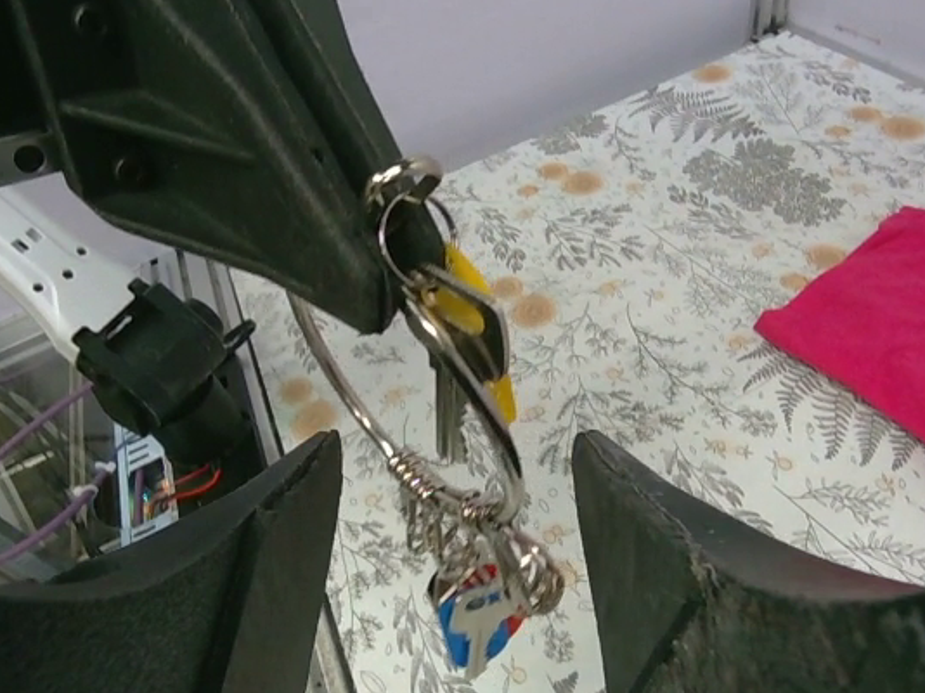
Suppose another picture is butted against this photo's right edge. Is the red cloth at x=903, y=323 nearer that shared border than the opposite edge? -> yes
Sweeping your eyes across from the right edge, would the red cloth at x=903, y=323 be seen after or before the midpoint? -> before
